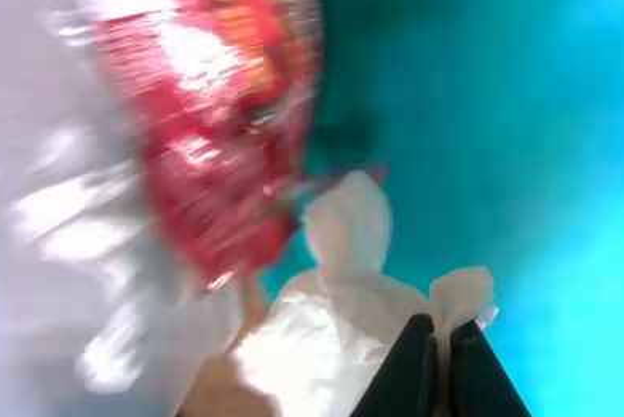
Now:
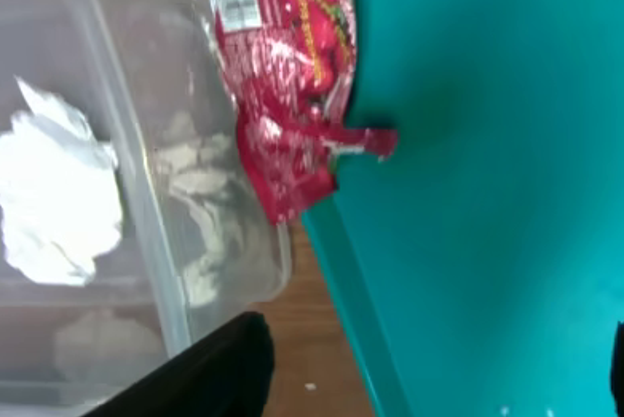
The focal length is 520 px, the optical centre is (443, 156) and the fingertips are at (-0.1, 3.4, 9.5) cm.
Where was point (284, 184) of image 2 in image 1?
[221, 236]
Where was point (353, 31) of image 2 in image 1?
[313, 7]
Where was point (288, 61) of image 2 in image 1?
[212, 62]
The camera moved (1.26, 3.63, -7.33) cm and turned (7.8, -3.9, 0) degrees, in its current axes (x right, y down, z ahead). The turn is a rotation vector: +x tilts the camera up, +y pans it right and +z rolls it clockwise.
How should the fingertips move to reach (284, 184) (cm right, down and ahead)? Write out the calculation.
Same point in image 1: (221, 236)
Lens distortion: small
With the camera's turn undone = (221, 236) rotated by (-7.8, 3.9, 0) degrees = (256, 307)
Parallax in y = 307 - 184 = 123 px
Pixels from centre = 307 - 156 = 151 px
Depth = (focal length * move down - pixels from centre * move ahead) / parallax = (520 * 3.63 - 151 * (-7.33)) / 123 = (1887.6 - (-1106.83)) / 123 = 2994.43 / 123 = 24.3 cm
Right of the camera = (x - centre x) * depth / focal length = (284 - 443) * 24.3 / 520 = -7.4 cm
Down from the camera = (y - centre y) * depth / focal length = (184 - 156) * 24.3 / 520 = 1.3 cm
From the fingertips = (right, down, depth) - fingertips = (-7.4, 1.3, 24.3) - (-0.1, 3.4, 9.5) = (-7.3, -2.1, 14.8) cm
Between the fingers? no
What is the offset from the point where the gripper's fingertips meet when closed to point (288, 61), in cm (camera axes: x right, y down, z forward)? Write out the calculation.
Same point in image 1: (212, 62)
Lens distortion: small
With the camera's turn undone = (212, 62) rotated by (-7.8, 3.9, 0) degrees = (256, 135)
Parallax in y = 135 - 61 = 74 px
Pixels from centre = 135 - 156 = -21 px
Depth = (focal length * move down - pixels from centre * move ahead) / parallax = (520 * 3.63 - (-21) * (-7.33)) / 74 = (1887.6 - 153.93) / 74 = 1733.67 / 74 = 23.4 cm
Right of the camera = (x - centre x) * depth / focal length = (288 - 443) * 23.4 / 520 = -7.0 cm
Down from the camera = (y - centre y) * depth / focal length = (61 - 156) * 23.4 / 520 = -4.3 cm
From the fingertips = (right, down, depth) - fingertips = (-7.0, -4.3, 23.4) - (-0.1, 3.4, 9.5) = (-6.9, -7.7, 13.9) cm
Between the fingers? no
